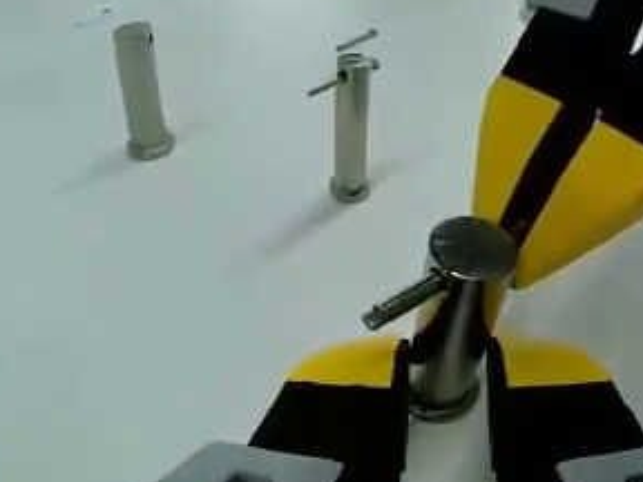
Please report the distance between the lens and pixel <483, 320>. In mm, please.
approximately 102 millimeters
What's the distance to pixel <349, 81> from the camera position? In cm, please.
approximately 17.0 centimeters
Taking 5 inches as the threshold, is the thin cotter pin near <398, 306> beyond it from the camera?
no
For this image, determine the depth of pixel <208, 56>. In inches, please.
approximately 12.8 inches
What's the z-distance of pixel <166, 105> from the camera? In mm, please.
approximately 271 millimeters
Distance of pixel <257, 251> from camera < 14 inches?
yes
